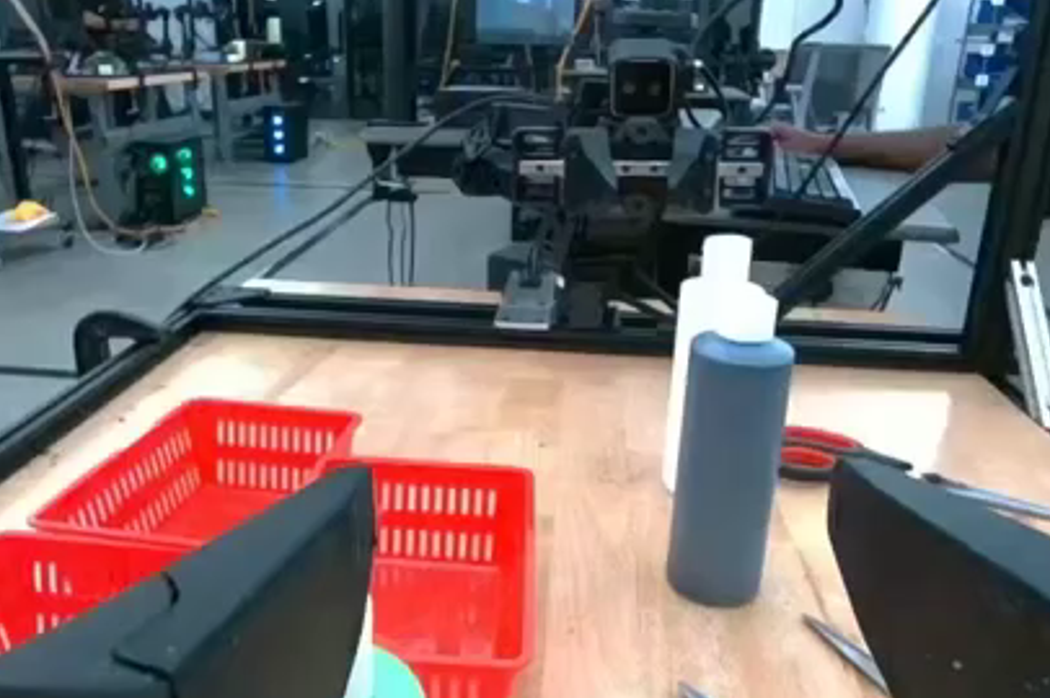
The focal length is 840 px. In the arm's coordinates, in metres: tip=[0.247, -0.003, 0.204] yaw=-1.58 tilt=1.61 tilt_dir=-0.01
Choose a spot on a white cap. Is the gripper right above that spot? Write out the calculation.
White cap: pixel (746, 324)
Going straight down, the gripper lands: below the image
Error right in the image ≈ 0.096 m
Error up in the image ≈ 0.270 m
Image right, in the arm's axes = (cos(yaw), sin(yaw)) = (cos(-1.58), sin(-1.58)) = (-0.009, -1.000)
Image up, in the arm's axes = (-sin(yaw), cos(yaw)) = (1.000, -0.009)
Move = error right × image right + error up × image up = 0.096 × (-0.009, -1.000) + 0.270 × (1.000, -0.009) = (0.269, -0.098) m
Goal = tip + move = (0.247, -0.003) + (0.269, -0.098) = (0.516, -0.101) m
Length of the move = √(0.269² + (-0.098)²) = 0.286 m
Lined up (within 0.02 m)? 0.286 ≥ 0.02, so no
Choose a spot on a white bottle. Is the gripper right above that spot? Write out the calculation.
White bottle: pixel (728, 252)
Going straight down, the gripper lands: below the image
Error right in the image ≈ 0.100 m
Error up in the image ≈ 0.336 m
Image right, in the arm's axes = (cos(yaw), sin(yaw)) = (cos(-1.58), sin(-1.58)) = (-0.009, -1.000)
Image up, in the arm's axes = (-sin(yaw), cos(yaw)) = (1.000, -0.009)
Move = error right × image right + error up × image up = 0.100 × (-0.009, -1.000) + 0.336 × (1.000, -0.009) = (0.335, -0.103) m
Goal = tip + move = (0.247, -0.003) + (0.335, -0.103) = (0.582, -0.106) m
Length of the move = √(0.335² + (-0.103)²) = 0.350 m
Lined up (within 0.02 m)? 0.350 ≥ 0.02, so no
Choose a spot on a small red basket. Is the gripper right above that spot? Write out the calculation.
Small red basket: pixel (32, 577)
Going straight down, the gripper lands: below the image
Error right in the image ≈ -0.219 m
Error up in the image ≈ 0.217 m
Image right, in the arm's axes = (cos(yaw), sin(yaw)) = (cos(-1.58), sin(-1.58)) = (-0.009, -1.000)
Image up, in the arm's axes = (-sin(yaw), cos(yaw)) = (1.000, -0.009)
Move = error right × image right + error up × image up = -0.219 × (-0.009, -1.000) + 0.217 × (1.000, -0.009) = (0.219, 0.217) m
Goal = tip + move = (0.247, -0.003) + (0.219, 0.217) = (0.466, 0.214) m
Length of the move = √(0.219² + 0.217²) = 0.308 m
Lined up (within 0.02 m)? 0.308 ≥ 0.02, so no
